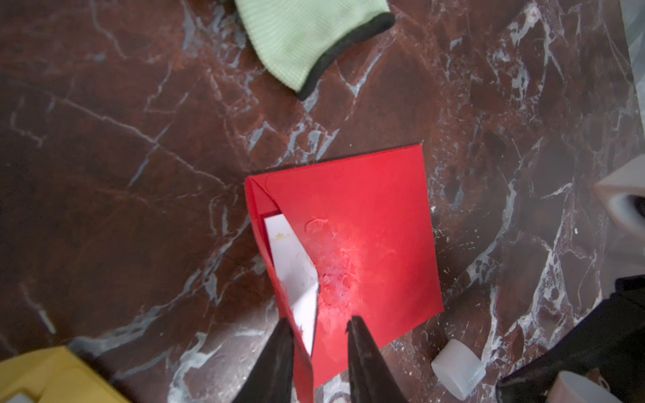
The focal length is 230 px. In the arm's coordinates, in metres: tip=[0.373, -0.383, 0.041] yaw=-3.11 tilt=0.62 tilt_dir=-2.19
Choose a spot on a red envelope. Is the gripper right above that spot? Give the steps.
Red envelope: pixel (352, 205)
Going straight down, the gripper lands at: (306, 309)
Gap right in the picture: about 0.029 m
Gap up in the picture: about 0.048 m
Picture right, in the arm's axes = (cos(yaw), sin(yaw)) = (cos(-3.11), sin(-3.11)) = (-1.000, -0.032)
Picture up, in the arm's axes = (-sin(yaw), cos(yaw)) = (0.032, -1.000)
Move = gap right * picture right + gap up * picture up = 0.029 * (-1.000, -0.032) + 0.048 * (0.032, -1.000) = (-0.027, -0.049) m
Target = tip + move = (0.373, -0.383) + (-0.027, -0.049) = (0.346, -0.432) m
Distance to move = sqrt((-0.027)^2 + (-0.049)^2) = 0.056 m
Lined up (within 0.02 m)? 0.056 >= 0.02, so no
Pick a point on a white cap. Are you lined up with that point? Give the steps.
White cap: pixel (458, 367)
Going straight down, the gripper lands at: (306, 309)
Gap right in the picture: about 0.098 m
Gap up in the picture: about -0.049 m
Picture right, in the arm's axes = (cos(yaw), sin(yaw)) = (cos(-3.11), sin(-3.11)) = (-1.000, -0.032)
Picture up, in the arm's axes = (-sin(yaw), cos(yaw)) = (0.032, -1.000)
Move = gap right * picture right + gap up * picture up = 0.098 * (-1.000, -0.032) + (-0.049) * (0.032, -1.000) = (-0.100, 0.046) m
Target = tip + move = (0.373, -0.383) + (-0.100, 0.046) = (0.273, -0.337) m
Distance to move = sqrt((-0.100)^2 + 0.046^2) = 0.110 m
Lined up (within 0.02 m)? 0.110 >= 0.02, so no
